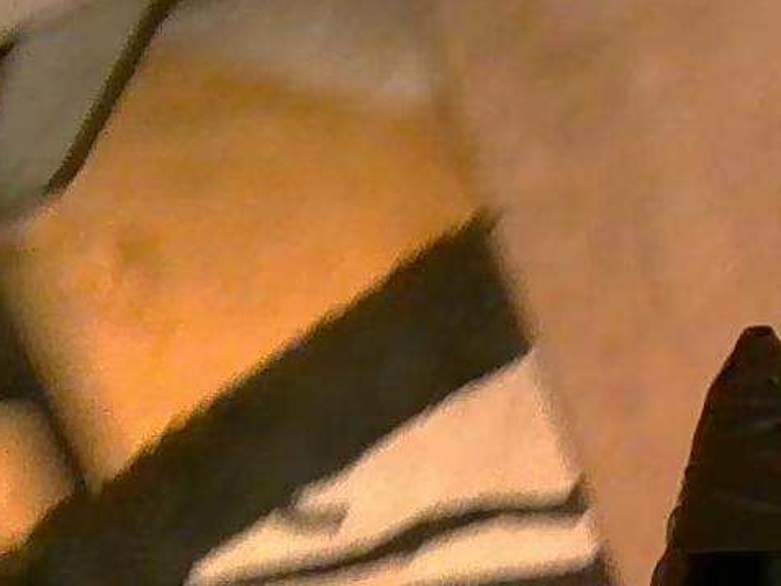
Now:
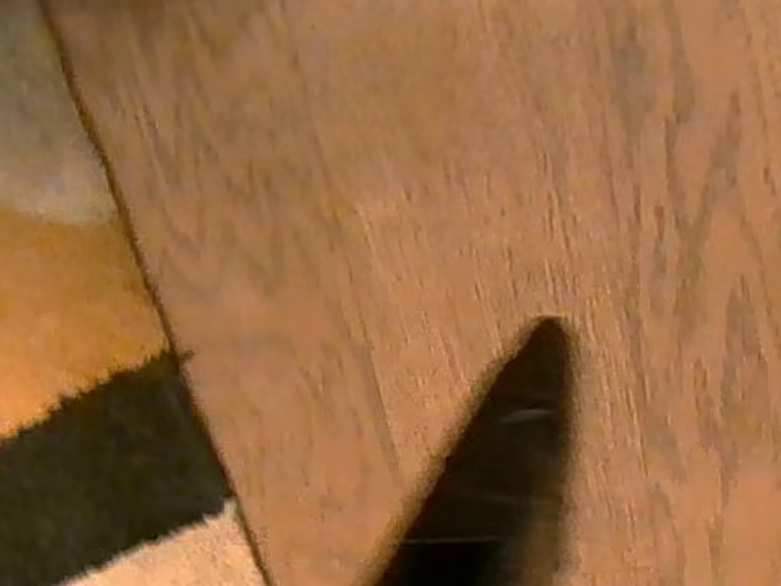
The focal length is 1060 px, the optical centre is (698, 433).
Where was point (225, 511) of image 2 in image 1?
[526, 357]
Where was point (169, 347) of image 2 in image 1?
[480, 213]
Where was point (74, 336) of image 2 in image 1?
[407, 208]
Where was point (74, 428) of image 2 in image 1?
[405, 291]
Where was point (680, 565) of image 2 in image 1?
out of view
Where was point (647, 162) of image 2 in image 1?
out of view
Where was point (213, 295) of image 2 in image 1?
[518, 163]
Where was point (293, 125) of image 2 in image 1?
[582, 4]
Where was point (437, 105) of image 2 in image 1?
out of view
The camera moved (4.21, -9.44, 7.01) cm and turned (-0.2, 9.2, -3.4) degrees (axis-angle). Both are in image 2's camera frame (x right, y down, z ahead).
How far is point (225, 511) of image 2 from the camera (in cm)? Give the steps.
In image 1: (526, 357)
Lens distortion: small
Corrected for the turn = (526, 357) rotated by (0.2, -9.2, 3.4) degrees = (350, 334)
Parallax in y = 334 - 511 = -177 px
Pixels from centre = 334 - 433 = -99 px
Depth = (focal length * move down - pixels from centre * move ahead) / parallax = (1060 * (-9.44) - (-99) * 7.01) / (-177) = (-10006.4 - (-693.99)) / (-177) = -9312.41 / (-177) = 52.6 cm
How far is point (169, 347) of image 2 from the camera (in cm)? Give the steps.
In image 1: (480, 213)
Lens distortion: small
Corrected for the turn = (480, 213) rotated by (0.2, -9.2, 3.4) degrees = (309, 180)
Parallax in y = 180 - 347 = -167 px
Pixels from centre = 180 - 433 = -253 px
Depth = (focal length * move down - pixels from centre * move ahead) / parallax = (1060 * (-9.44) - (-253) * 7.01) / (-167) = (-10006.4 - (-1773.53)) / (-167) = -8232.87 / (-167) = 49.3 cm
